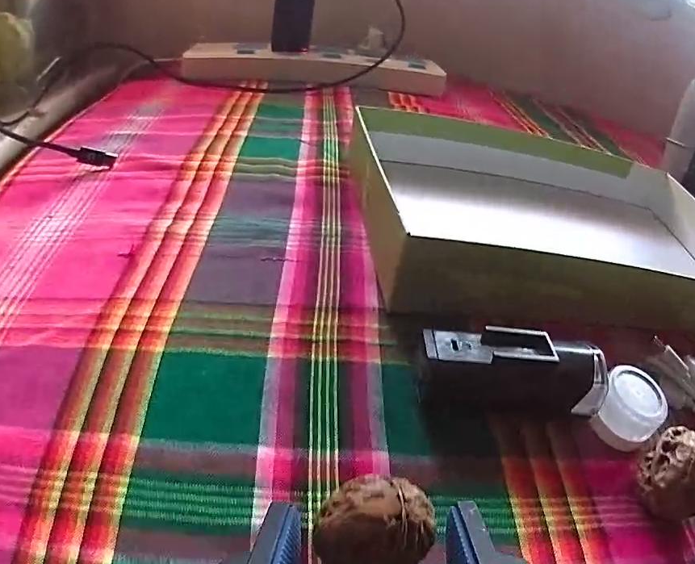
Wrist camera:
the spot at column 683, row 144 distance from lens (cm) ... 32.2
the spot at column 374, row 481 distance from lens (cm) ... 10.2
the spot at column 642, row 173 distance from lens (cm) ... 31.8
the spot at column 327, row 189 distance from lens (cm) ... 27.0
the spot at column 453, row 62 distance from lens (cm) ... 56.4
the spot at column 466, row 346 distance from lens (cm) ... 15.4
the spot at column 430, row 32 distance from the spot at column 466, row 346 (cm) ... 51.1
